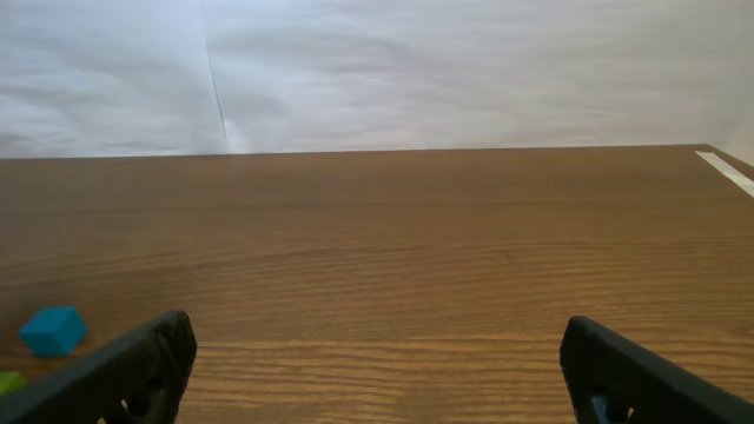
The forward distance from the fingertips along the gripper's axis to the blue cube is 13.7 cm.
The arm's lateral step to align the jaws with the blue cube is 24.8 cm to the left.
